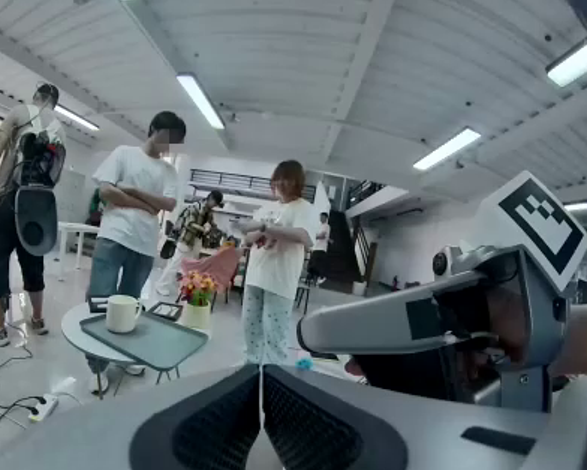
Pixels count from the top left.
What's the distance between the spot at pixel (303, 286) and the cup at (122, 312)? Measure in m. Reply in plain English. I'd say 3.02 meters.
